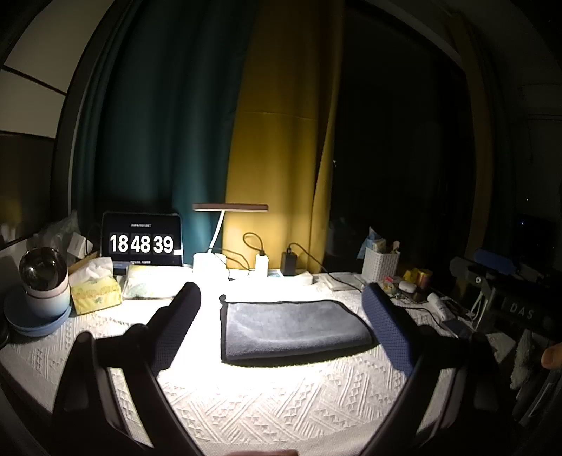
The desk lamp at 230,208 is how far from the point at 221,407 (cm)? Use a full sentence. The distance separating the point at 221,407 and the desk lamp at 230,208 is roughly 34.2 centimetres.
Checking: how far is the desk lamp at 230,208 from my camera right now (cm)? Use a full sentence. Looking through the camera, the desk lamp at 230,208 is about 40.5 centimetres away.
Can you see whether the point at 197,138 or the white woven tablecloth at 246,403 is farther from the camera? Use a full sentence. Of the point at 197,138 and the white woven tablecloth at 246,403, the one farther from the camera is the point at 197,138.
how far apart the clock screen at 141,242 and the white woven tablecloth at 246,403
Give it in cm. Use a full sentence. The clock screen at 141,242 and the white woven tablecloth at 246,403 are 48.5 centimetres apart.
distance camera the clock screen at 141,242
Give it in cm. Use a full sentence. From where the picture was taken, the clock screen at 141,242 is about 50.7 centimetres away.
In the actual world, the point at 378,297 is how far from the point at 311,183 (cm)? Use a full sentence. A straight line from the point at 378,297 to the point at 311,183 would be 55.3 centimetres long.
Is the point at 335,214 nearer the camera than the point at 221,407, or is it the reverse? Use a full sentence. Between the point at 335,214 and the point at 221,407, the one closer to the camera is the point at 221,407.
